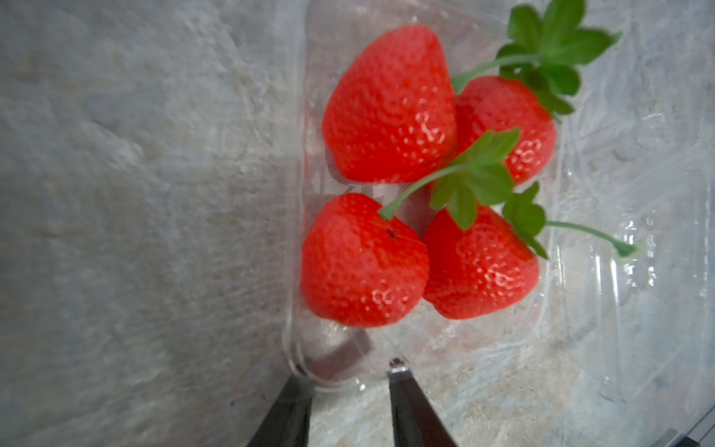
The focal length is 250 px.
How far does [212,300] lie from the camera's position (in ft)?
0.273

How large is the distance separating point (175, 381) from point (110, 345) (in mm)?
22

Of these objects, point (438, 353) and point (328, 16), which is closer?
point (328, 16)

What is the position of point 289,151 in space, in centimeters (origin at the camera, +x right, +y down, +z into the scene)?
(-2.2, -2.5, 8.7)

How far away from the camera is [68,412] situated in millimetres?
72

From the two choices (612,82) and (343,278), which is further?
(612,82)

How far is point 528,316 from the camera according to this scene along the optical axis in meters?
0.145

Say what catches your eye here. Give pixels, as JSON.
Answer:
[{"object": "clear container", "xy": [521, 317]}]

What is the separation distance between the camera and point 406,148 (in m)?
0.073

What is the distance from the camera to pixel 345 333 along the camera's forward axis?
0.102 m

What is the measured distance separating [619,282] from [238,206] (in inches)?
9.96

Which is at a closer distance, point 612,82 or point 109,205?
point 109,205

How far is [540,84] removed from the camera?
0.271 ft

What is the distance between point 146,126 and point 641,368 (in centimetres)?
35.6

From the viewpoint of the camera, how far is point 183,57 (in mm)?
73

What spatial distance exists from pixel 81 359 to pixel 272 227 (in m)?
0.064

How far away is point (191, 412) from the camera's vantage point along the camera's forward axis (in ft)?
0.277

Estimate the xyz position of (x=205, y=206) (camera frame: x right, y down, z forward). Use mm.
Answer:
(-47, -6, 80)
